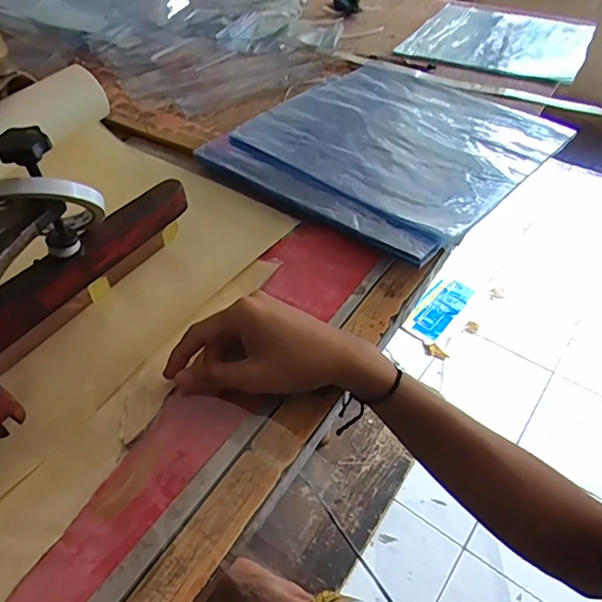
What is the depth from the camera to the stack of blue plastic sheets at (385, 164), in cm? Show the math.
Opposite edges: (196, 157), (574, 131)
Actual span across the line of sight ≈ 46.3 cm
Apparent span = √((574 − 196)² + (157 − 131)²) = 379 px
Focal length ≈ 500 px
Distance = focal length × actual span ÷ apparent span = 500 × 46.3 ÷ 379 = 61.1 cm
